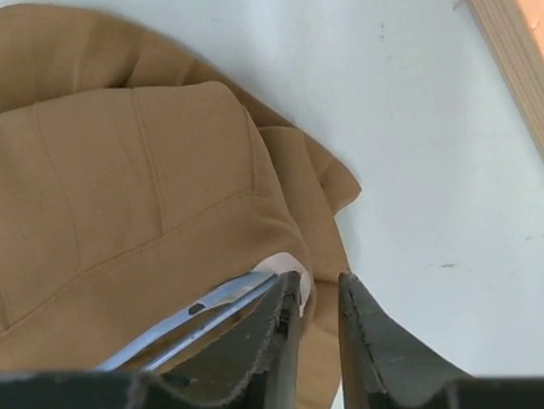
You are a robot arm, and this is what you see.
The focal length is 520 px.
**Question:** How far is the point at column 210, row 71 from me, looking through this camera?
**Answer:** 27.0 centimeters.

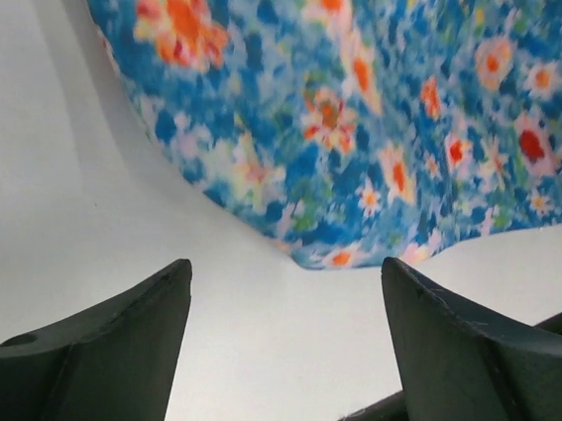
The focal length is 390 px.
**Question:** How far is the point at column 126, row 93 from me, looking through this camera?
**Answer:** 16.5 centimeters.

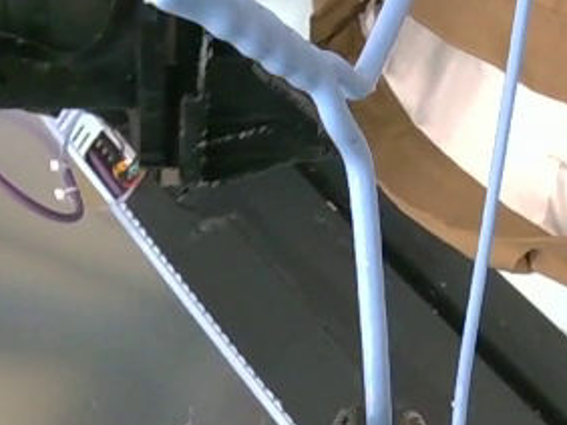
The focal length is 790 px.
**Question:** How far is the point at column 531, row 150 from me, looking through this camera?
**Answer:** 39.0 centimeters.

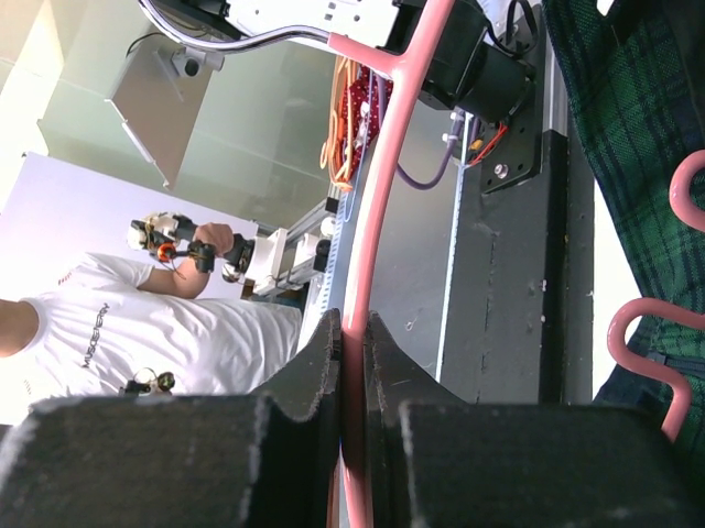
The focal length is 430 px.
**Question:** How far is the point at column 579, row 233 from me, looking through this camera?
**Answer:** 34.0 centimeters.

